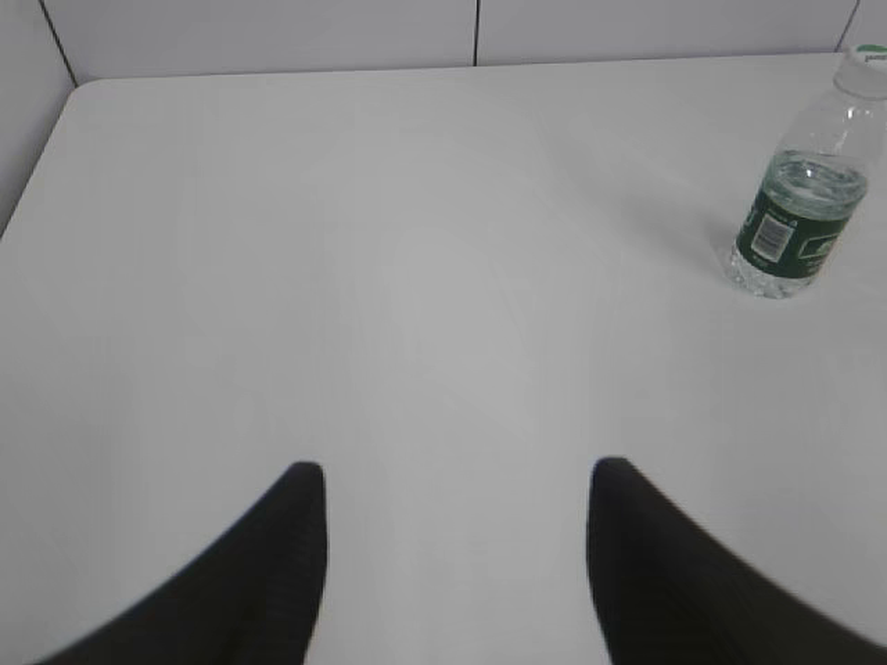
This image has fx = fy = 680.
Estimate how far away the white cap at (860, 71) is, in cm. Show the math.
Actual size ≈ 2.8 cm
Opposite edges: (860, 46), (860, 96)
Size in the image = 96 - 46 = 50 px
Depth = focal length · actual size / size in the image = 680 · 2.8 / 50 = 38.1 cm
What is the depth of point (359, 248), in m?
0.480
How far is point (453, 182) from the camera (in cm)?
53.2
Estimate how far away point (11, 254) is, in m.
0.477
